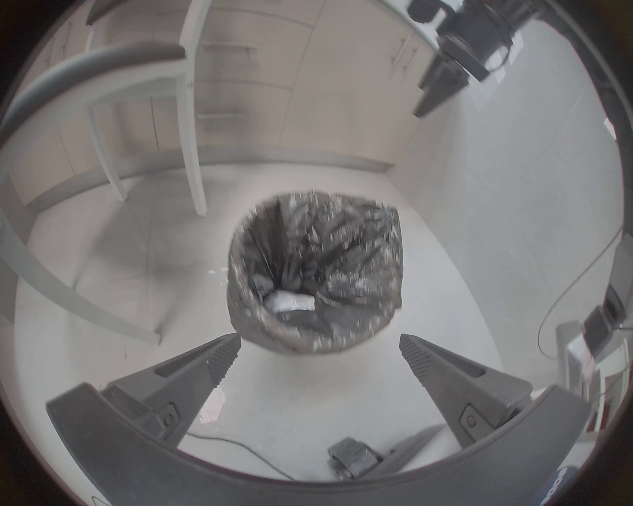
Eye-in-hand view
larger camera distance the spot at pixel (387, 295) or the spot at pixel (373, 145) = spot at pixel (373, 145)
the spot at pixel (265, 215) camera depth (cm) = 22.5
closer one (the spot at pixel (304, 340), the spot at pixel (313, 254)) = spot at pixel (304, 340)
the spot at pixel (319, 333) depth estimate (cm) = 15.7
camera depth of the spot at pixel (356, 244) (cm) = 26.5
the spot at pixel (313, 254) → the spot at pixel (373, 145) length (cm) = 81.4
